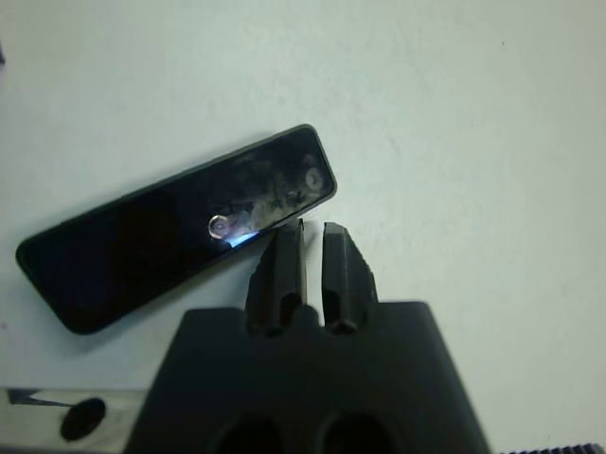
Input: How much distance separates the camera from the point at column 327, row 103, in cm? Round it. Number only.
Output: 12
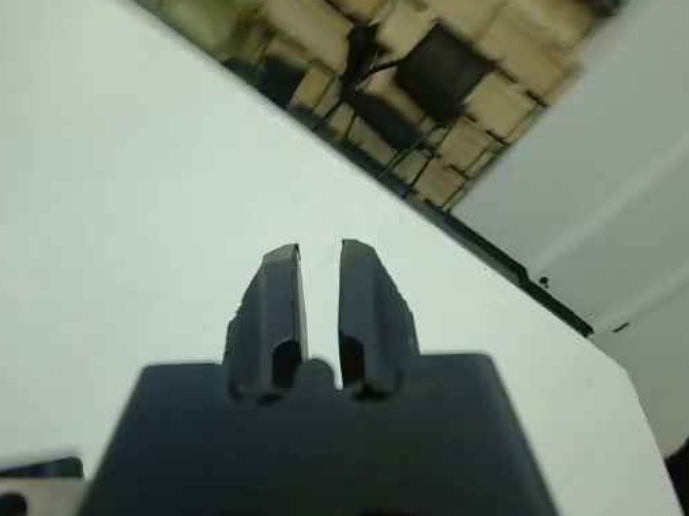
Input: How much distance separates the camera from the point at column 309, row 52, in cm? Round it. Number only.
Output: 227
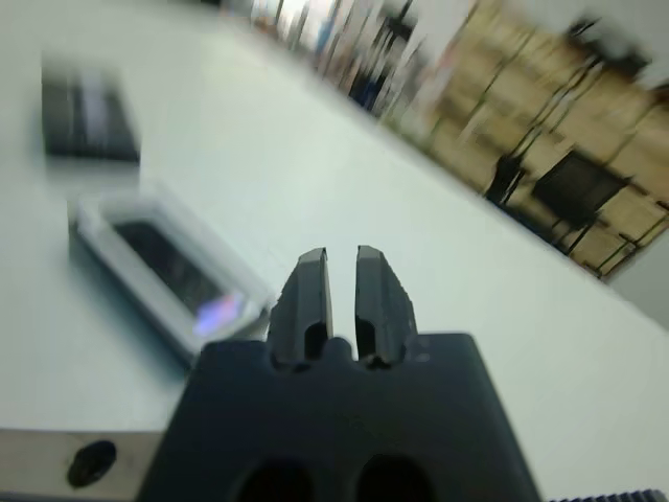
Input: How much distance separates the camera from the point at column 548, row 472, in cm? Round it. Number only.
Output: 18
